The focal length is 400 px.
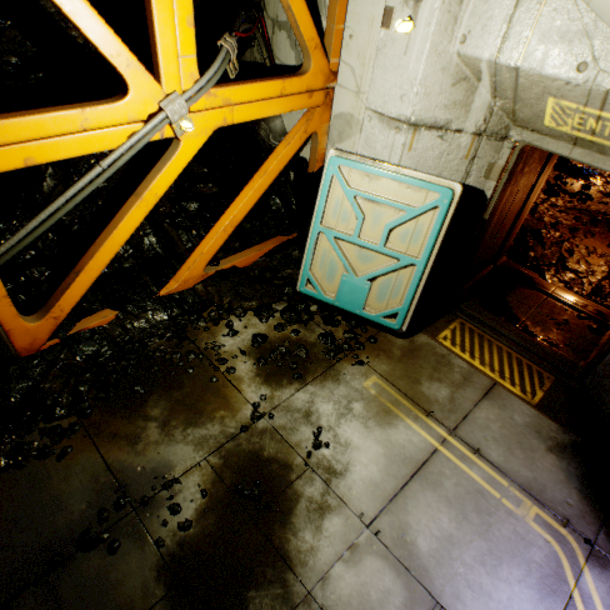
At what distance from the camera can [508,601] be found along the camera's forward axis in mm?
3365

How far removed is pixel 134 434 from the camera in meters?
4.07

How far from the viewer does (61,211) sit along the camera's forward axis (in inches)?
147

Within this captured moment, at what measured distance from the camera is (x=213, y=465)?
393 cm

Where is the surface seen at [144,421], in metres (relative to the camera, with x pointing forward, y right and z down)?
(4.18, -1.71, 1.24)

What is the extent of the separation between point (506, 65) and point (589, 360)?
391 centimetres

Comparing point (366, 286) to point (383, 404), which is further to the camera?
point (366, 286)

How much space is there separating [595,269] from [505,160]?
372cm

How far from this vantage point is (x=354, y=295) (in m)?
5.36

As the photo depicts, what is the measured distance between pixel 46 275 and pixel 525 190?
21.5ft

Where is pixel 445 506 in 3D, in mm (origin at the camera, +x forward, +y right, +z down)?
(3888, 1352, 1953)

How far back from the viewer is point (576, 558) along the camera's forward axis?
3.68 meters

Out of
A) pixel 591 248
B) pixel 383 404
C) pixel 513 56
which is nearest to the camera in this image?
pixel 513 56

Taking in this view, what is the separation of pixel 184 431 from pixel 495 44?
15.7 feet

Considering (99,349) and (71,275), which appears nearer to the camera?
(71,275)

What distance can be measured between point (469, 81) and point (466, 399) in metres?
3.51

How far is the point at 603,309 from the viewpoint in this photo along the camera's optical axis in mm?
6239

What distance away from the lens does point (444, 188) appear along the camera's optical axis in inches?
175

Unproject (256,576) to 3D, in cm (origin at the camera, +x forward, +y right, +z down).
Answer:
(328, -40, 225)

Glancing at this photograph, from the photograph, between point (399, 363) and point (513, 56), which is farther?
point (399, 363)

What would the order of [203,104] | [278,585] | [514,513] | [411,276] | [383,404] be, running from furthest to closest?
[411,276], [383,404], [203,104], [514,513], [278,585]

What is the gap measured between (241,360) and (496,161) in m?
3.79

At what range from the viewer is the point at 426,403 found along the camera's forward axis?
477 centimetres
